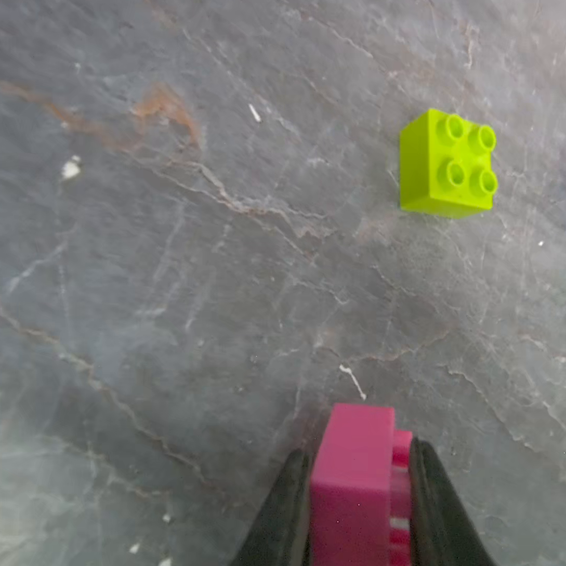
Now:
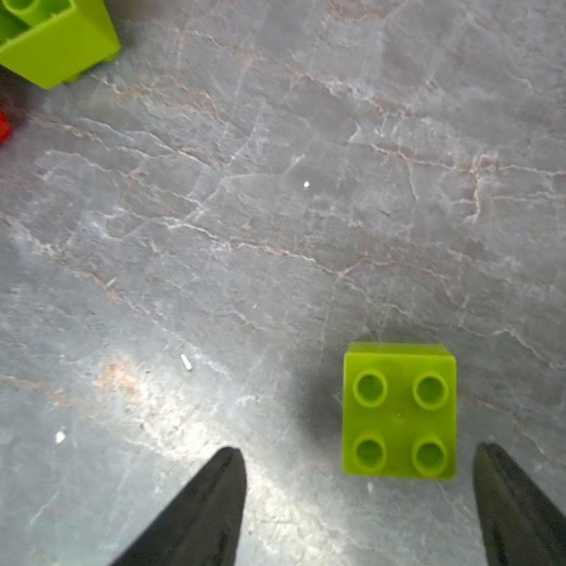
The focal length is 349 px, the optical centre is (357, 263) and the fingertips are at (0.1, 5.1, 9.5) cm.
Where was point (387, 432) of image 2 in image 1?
[465, 161]
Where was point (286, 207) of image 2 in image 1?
[349, 2]
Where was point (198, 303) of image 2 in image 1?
[268, 58]
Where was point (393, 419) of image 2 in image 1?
[468, 153]
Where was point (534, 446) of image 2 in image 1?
[501, 223]
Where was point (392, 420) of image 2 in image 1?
[468, 153]
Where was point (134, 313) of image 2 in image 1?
[191, 45]
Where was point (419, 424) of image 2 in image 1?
[482, 160]
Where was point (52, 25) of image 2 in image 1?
out of view
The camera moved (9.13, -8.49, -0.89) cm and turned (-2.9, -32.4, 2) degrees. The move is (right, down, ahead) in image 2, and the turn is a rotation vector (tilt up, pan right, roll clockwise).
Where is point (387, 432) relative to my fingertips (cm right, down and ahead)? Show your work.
Same point in image 1: (465, 161)
Lens distortion: small
Without the rotation = (465, 161) rotated by (2.9, 32.4, -2) degrees = (767, 77)
Parallax in x = 767 − 387 = 380 px
Pixels from centre = 767 − 357 = 410 px
Depth = (focal length × move right − pixels from centre × move ahead) ÷ parallax = (349 × 9.13 − 410 × (-0.89)) ÷ 380 = (3186.37 − (-364.9)) ÷ 380 = 3551.27 ÷ 380 = 9.3 cm
Right of the camera ≈ 0.8 cm
Down from the camera ≈ 4.2 cm
Offset = (right, down, depth) − fingertips = (0.8, 4.2, 9.3) − (0.1, 5.1, 9.5) = (0.7, -0.9, -0.2) cm
Is that point where the fingertips would close? yes
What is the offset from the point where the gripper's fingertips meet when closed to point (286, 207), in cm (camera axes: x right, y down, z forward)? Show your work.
Same point in image 1: (349, 2)
Lens distortion: small
Without the rotation = (349, 2) rotated by (2.9, 32.4, -2) degrees = (560, -76)
Parallax in y = -76 − 207 = -283 px
Pixels from centre = -76 − 263 = -339 px
Depth = (focal length × move down − pixels from centre × move ahead) ÷ parallax = (349 × (-8.49) − (-339) × (-0.89)) ÷ (-283) = (-2963.01 − 301.71) ÷ (-283) = -3264.72 ÷ (-283) = 11.5 cm
Right of the camera ≈ -2.4 cm
Down from the camera ≈ -1.7 cm
Offset = (right, down, depth) − fingertips = (-2.4, -1.7, 11.5) − (0.1, 5.1, 9.5) = (-2.5, -6.8, 2.0) cm
Is that point where the fingertips would close? no
